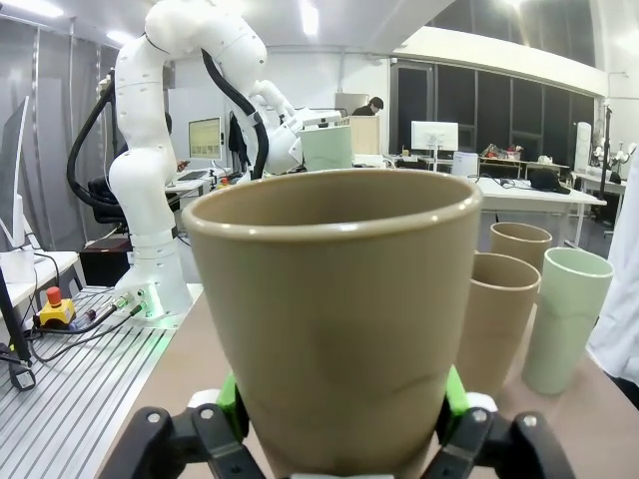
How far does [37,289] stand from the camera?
737 mm

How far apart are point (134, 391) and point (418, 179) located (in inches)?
25.53

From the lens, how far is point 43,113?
9.262 feet

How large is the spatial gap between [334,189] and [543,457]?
0.10 meters

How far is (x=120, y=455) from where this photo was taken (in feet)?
0.22

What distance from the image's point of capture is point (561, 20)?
4298 mm

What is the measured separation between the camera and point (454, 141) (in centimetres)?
483.8

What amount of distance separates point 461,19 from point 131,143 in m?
6.08

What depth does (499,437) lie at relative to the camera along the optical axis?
0.08 meters

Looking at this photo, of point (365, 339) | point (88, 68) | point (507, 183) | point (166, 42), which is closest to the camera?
point (365, 339)

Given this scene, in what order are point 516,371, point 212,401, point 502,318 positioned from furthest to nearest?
1. point 516,371
2. point 502,318
3. point 212,401

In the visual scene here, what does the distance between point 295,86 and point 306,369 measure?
6.36 meters

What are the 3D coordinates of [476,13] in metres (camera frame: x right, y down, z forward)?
(2.617, -3.969, 4.601)

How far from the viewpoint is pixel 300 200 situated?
119 mm

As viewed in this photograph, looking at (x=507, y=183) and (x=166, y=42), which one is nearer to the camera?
(x=166, y=42)

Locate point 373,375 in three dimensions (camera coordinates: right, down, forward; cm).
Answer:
(1.1, 2.5, 6.9)

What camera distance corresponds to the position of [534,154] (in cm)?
592.3

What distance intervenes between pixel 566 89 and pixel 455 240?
25.060ft

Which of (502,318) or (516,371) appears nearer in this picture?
(502,318)

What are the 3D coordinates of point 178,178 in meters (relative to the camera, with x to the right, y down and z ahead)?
(-1.166, -0.613, 2.761)

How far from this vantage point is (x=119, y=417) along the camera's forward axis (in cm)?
49.5

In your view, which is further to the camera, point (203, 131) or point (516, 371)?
point (203, 131)

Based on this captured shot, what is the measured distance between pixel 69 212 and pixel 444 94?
6.21 meters
